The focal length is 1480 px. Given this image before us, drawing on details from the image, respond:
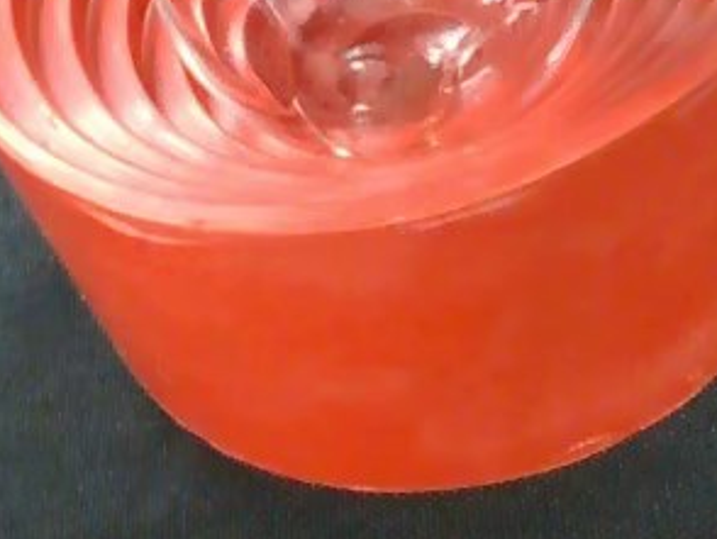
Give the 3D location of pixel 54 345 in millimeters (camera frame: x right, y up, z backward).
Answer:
(-38, -10, -186)

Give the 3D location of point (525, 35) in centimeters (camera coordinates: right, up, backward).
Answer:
(1.7, 2.4, -15.4)

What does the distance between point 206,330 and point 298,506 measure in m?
0.030

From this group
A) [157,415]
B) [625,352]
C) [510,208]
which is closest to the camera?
[510,208]

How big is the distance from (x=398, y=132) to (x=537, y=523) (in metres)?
0.044

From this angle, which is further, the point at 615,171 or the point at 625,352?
the point at 625,352

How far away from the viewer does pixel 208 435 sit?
171mm

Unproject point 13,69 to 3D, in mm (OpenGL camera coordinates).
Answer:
(-36, 21, -153)

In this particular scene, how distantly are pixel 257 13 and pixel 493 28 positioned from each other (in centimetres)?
2.5

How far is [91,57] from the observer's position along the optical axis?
16.4 cm

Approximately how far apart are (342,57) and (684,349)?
4.7cm

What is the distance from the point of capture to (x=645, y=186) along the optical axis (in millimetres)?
133

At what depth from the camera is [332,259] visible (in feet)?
0.426

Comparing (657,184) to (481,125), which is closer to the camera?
(657,184)

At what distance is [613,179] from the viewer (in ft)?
0.425

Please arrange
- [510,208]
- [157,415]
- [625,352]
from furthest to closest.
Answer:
[157,415] → [625,352] → [510,208]

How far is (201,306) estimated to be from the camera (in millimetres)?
141

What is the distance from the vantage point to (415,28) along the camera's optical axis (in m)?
0.155

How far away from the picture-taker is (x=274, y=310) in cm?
13.8

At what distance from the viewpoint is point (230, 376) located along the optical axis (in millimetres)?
152

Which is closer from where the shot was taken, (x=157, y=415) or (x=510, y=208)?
(x=510, y=208)

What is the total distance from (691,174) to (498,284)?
0.065 ft
